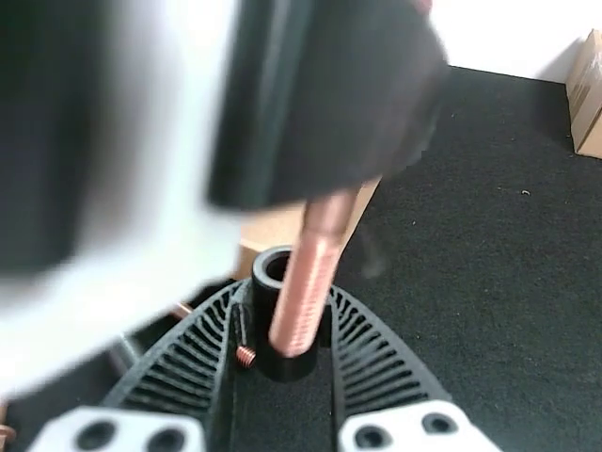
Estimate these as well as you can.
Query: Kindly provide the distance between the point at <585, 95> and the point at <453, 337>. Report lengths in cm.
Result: They're about 24.5cm apart.
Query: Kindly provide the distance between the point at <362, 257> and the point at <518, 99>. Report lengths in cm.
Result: They're about 24.1cm apart.
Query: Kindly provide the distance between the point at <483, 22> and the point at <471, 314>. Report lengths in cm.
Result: They're about 28.8cm apart.
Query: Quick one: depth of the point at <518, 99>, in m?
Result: Looks like 0.392m.
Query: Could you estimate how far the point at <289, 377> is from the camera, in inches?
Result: 4.9in.
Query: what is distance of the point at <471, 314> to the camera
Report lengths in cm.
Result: I'd estimate 24.6cm.
